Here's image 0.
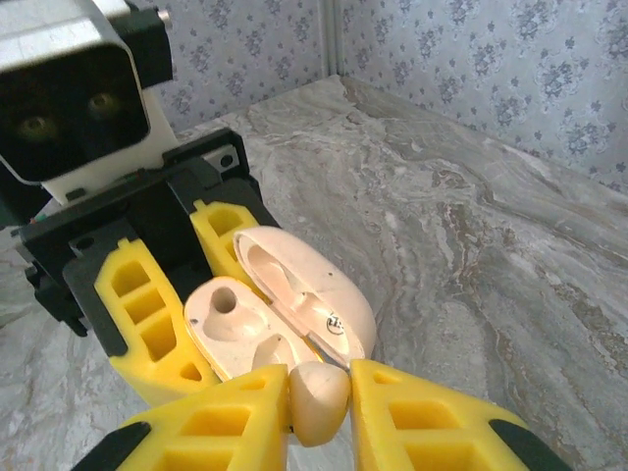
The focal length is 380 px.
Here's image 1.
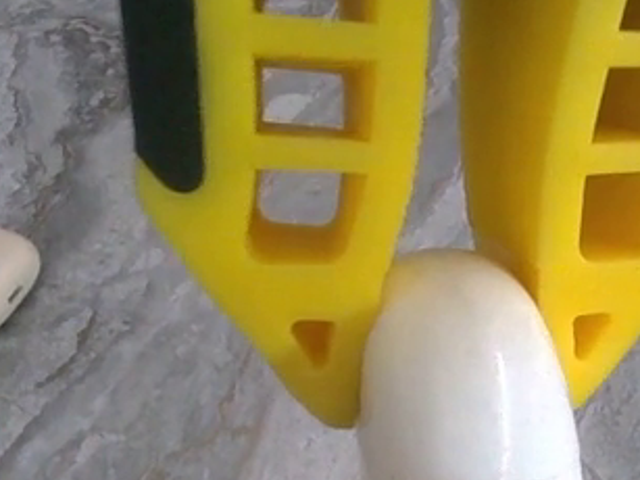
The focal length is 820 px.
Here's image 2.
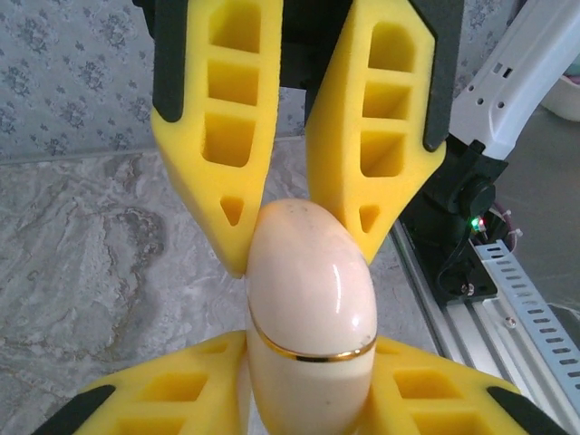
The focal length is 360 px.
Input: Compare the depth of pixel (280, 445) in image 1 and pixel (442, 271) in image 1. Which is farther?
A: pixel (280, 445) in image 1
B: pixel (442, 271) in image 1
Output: A: pixel (280, 445) in image 1
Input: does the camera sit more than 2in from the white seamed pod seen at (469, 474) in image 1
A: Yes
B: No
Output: A: Yes
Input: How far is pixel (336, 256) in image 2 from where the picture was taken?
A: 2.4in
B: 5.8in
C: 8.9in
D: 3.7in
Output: A: 2.4in
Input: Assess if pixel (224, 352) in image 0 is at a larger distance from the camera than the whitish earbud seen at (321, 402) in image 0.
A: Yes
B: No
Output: A: Yes
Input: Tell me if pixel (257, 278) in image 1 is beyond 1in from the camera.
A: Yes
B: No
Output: A: Yes
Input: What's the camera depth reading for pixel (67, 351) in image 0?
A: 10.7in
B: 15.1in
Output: B: 15.1in
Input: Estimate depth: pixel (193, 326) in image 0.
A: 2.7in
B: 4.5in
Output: B: 4.5in
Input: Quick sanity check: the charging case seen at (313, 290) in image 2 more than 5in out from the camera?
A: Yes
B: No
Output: B: No
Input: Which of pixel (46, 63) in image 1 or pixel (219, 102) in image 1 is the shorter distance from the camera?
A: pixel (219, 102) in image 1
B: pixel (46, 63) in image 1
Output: A: pixel (219, 102) in image 1
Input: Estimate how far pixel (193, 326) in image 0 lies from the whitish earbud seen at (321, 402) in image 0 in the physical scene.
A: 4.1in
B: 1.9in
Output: B: 1.9in
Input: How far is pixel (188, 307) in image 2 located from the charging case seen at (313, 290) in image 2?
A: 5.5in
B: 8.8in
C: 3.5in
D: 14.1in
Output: D: 14.1in
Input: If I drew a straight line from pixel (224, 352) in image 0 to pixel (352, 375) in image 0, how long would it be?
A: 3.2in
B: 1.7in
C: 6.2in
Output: B: 1.7in
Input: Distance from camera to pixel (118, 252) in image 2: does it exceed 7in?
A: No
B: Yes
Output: B: Yes
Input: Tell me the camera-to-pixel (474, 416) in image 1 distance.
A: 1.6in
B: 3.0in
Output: B: 3.0in
